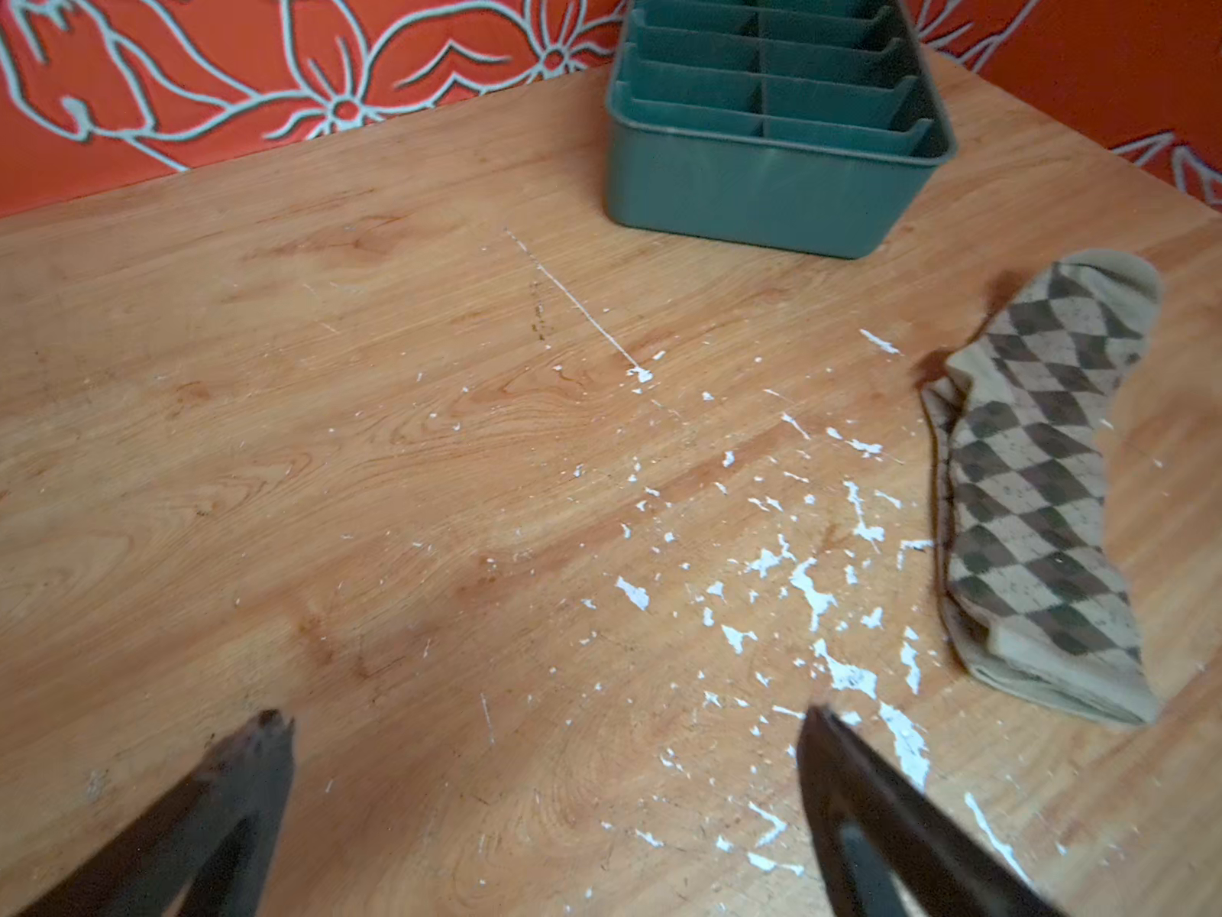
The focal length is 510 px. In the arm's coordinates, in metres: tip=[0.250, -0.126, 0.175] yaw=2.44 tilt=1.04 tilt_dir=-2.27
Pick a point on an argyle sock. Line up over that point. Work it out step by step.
Argyle sock: pixel (1033, 597)
Where the gripper would land: (533, 774)
Gap right in the image ≈ 0.258 m
Gap up in the image ≈ 0.070 m
Image right, in the arm's axes = (cos(yaw), sin(yaw)) = (cos(2.44), sin(2.44)) = (-0.764, 0.645)
Image up, in the arm's axes = (-sin(yaw), cos(yaw)) = (-0.645, -0.764)
Move = gap right * image right + gap up * image up = 0.258 * (-0.764, 0.645) + 0.070 * (-0.645, -0.764) = (-0.242, 0.113) m
Target = tip + move = (0.250, -0.126) + (-0.242, 0.113) = (0.008, -0.013) m
Distance to move = sqrt((-0.242)^2 + 0.113^2) = 0.267 m
Lined up already (within 0.02 m)? 0.267 >= 0.02, so no
